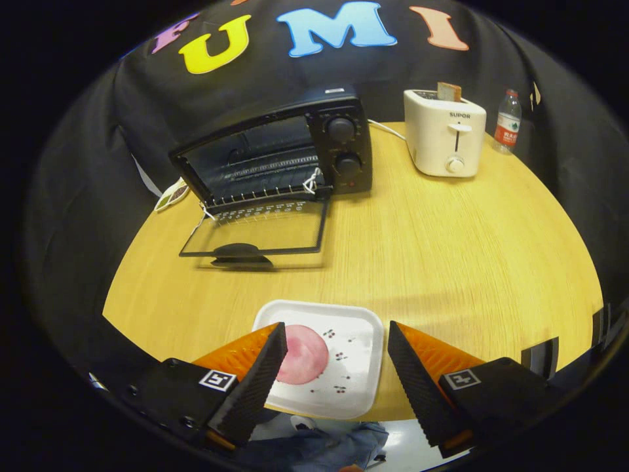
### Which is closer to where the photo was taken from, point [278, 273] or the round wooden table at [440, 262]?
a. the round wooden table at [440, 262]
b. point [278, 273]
a

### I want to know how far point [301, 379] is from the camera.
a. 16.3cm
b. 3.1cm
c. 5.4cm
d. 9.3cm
a

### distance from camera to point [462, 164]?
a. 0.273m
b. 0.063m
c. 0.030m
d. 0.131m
a

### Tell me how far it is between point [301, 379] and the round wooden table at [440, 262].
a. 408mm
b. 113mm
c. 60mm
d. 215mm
d

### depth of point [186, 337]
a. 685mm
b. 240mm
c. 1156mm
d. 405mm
b

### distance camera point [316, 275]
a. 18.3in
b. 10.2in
b

